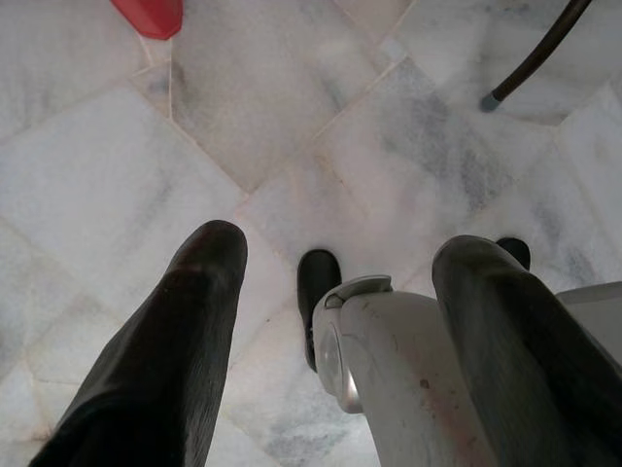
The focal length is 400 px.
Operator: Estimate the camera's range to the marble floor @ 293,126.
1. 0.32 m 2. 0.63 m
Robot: 2
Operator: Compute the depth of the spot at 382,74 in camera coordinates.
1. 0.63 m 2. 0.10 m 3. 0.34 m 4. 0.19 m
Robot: 1
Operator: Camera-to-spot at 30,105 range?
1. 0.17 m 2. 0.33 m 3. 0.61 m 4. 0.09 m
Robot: 3
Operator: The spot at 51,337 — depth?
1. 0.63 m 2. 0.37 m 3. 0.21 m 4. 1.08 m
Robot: 1
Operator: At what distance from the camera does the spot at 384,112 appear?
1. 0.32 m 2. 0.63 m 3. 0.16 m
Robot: 2
